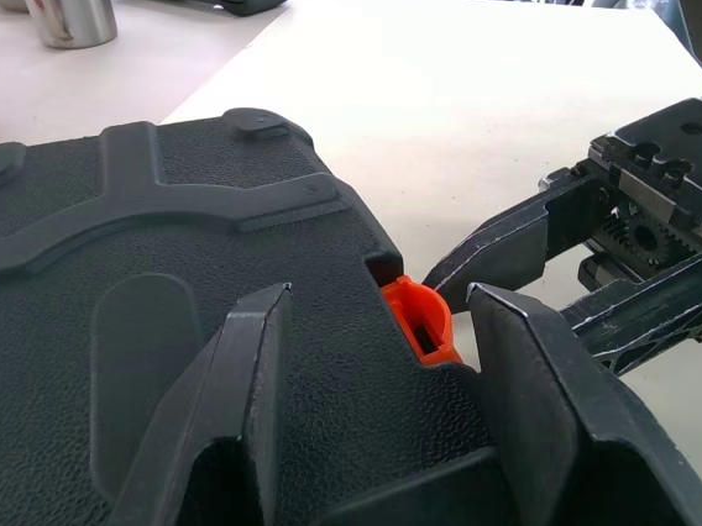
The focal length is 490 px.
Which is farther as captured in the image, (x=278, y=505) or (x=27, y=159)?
(x=27, y=159)

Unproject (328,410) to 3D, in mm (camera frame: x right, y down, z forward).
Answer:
(-4, 28, 93)

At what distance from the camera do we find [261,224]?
13.0 cm

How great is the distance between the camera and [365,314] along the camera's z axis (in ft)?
0.363

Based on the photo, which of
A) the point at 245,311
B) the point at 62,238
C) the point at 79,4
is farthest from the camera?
the point at 79,4

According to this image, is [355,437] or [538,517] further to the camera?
[355,437]

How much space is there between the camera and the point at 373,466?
0.083m

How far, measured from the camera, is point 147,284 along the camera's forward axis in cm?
11.3

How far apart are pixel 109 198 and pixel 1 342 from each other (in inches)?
1.84

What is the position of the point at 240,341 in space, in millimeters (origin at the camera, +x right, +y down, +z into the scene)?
(-16, 11, 70)

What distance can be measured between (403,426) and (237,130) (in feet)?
0.379

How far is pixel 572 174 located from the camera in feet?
0.497

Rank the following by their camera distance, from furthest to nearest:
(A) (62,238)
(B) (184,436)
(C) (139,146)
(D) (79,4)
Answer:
(D) (79,4) > (C) (139,146) > (A) (62,238) > (B) (184,436)

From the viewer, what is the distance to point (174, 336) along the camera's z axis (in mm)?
102

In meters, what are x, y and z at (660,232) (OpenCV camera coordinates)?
(0.087, -0.008, 0.139)

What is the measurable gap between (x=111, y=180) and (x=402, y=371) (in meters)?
0.099

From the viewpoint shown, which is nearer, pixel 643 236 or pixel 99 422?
pixel 99 422

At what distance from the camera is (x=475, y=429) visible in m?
0.086

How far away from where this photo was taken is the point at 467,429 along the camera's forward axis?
0.086 m

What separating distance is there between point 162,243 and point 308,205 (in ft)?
0.129

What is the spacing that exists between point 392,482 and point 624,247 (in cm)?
11.6

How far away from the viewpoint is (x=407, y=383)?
3.86 inches
